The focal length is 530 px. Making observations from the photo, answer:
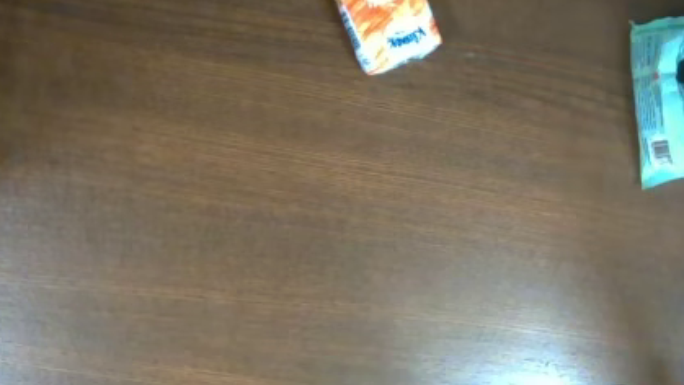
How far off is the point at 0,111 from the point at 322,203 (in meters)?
0.219

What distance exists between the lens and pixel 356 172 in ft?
1.262

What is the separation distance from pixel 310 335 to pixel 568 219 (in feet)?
0.718

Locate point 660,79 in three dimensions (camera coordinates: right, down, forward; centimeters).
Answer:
(23.3, -8.3, 39.3)

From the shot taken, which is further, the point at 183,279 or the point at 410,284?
the point at 410,284

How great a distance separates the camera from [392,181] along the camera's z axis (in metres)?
0.389

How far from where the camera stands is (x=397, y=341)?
1.299 ft

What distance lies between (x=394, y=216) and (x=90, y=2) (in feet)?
0.816

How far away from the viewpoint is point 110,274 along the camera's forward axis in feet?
1.187

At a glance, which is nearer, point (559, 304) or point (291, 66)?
point (291, 66)

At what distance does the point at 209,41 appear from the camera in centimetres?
36.4

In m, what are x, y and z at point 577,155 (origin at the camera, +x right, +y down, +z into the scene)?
(0.181, -0.028, 0.410)

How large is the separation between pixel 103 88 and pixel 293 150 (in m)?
0.131

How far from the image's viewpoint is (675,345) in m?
0.434

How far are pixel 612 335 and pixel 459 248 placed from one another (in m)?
0.154

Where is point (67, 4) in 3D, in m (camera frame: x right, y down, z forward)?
(-0.177, -0.121, 0.349)

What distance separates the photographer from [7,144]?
1.141 ft

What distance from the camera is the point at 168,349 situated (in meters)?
0.370

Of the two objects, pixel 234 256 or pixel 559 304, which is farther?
pixel 559 304

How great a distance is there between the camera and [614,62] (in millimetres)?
410

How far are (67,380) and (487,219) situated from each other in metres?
0.325
